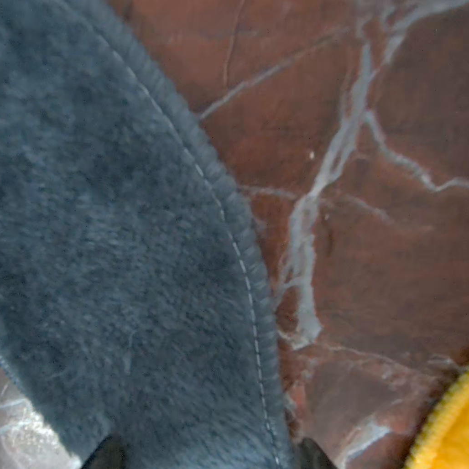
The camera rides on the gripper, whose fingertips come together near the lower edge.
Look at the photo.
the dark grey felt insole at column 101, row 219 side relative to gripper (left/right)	left
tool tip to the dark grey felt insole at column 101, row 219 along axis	1.9 cm
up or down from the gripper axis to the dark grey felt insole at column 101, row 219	up
